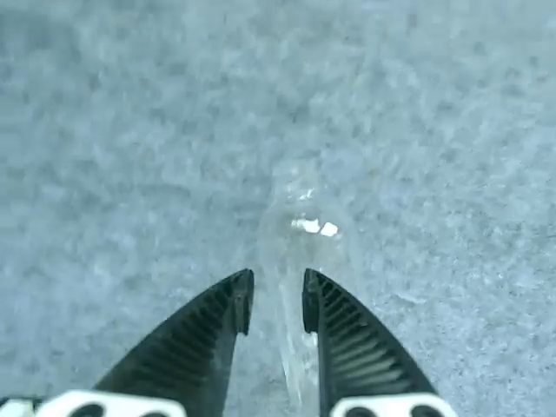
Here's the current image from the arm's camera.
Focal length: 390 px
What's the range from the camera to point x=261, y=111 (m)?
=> 0.174 m, roughly.
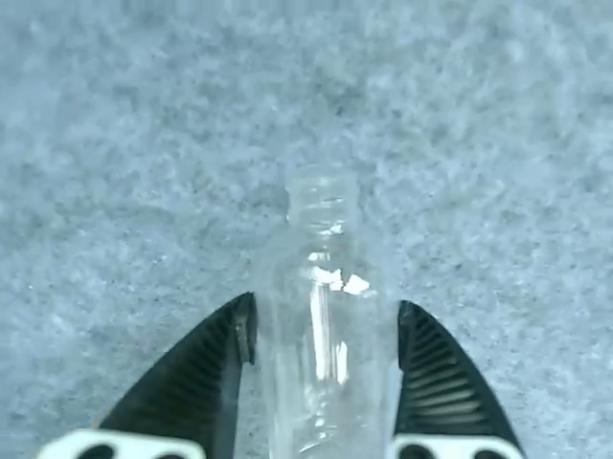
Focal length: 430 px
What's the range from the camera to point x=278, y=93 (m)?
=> 0.119 m, roughly.
